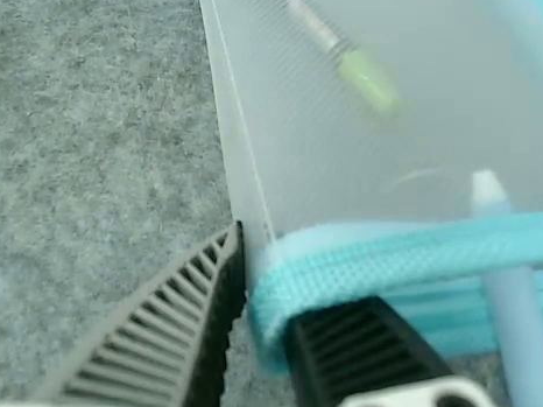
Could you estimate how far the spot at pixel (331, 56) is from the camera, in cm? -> Approximately 18.0 centimetres.
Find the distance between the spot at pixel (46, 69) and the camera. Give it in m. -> Maybe 0.195 metres.
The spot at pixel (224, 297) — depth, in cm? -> About 10.6 centimetres from the camera.
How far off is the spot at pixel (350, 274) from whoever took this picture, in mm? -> Roughly 98 millimetres.
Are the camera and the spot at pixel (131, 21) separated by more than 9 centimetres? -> Yes.
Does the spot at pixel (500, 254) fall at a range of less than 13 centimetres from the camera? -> Yes.
